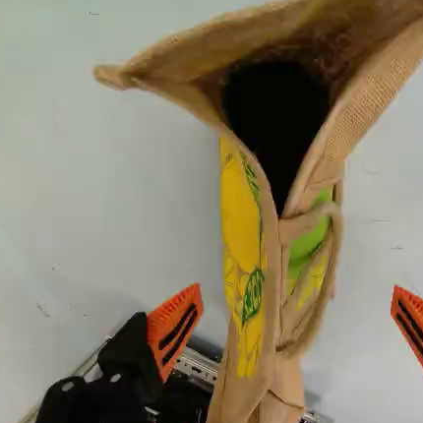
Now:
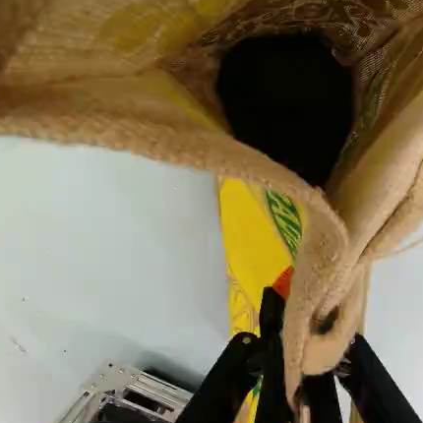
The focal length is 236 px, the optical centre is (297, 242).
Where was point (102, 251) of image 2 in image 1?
[126, 225]
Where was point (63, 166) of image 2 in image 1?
[99, 155]
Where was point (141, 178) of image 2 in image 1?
[162, 166]
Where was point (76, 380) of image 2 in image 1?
[92, 342]
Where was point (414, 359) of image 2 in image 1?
[384, 325]
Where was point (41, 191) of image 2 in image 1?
[79, 174]
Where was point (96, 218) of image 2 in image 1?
[123, 198]
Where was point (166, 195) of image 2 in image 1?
[181, 180]
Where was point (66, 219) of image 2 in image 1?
[98, 198]
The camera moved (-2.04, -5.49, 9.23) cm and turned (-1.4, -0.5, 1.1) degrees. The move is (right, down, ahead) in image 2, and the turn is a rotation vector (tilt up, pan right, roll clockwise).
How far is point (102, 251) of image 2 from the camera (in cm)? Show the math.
In image 1: (126, 225)
Lens distortion: small
With the camera's turn undone = (126, 225) rotated by (1.4, 0.5, -1.1) degrees = (128, 223)
Parallax in y = 223 - 251 = -28 px
Pixels from centre = 223 - 242 = -19 px
Depth = (focal length * move down - pixels from centre * move ahead) / parallax = (236 * (-5.49) - (-19) * 9.23) / (-28) = (-1295.64 - (-175.37)) / (-28) = -1120.27 / (-28) = 40.0 cm
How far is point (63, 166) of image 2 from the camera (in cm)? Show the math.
In image 1: (99, 155)
Lens distortion: too large to triangulate
Depth ~ 35.0 cm
